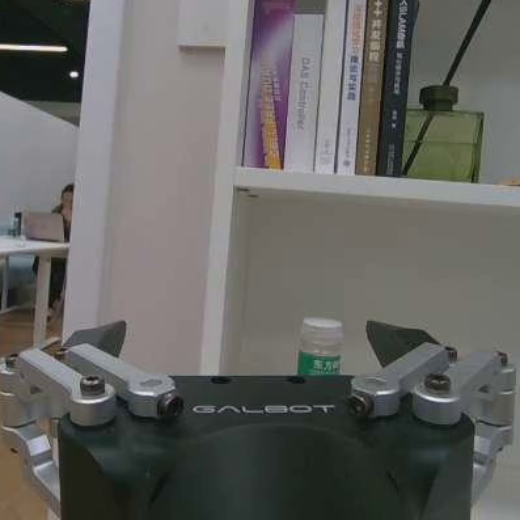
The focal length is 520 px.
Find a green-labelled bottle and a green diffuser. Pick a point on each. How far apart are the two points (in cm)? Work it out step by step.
Green-labelled bottle: at (320, 347), depth ≈ 48.7 cm
Green diffuser: at (442, 132), depth ≈ 56.6 cm
Gap across the image ≈ 26.3 cm
Depth gap = 56.6 − 48.7 = 7.9 cm
Total distance = √(gap across the image² + depth gap²) = √(26.3² + 7.9²) = 27.5 cm
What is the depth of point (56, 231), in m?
3.990
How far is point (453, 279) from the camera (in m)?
0.680
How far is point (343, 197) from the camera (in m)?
0.513
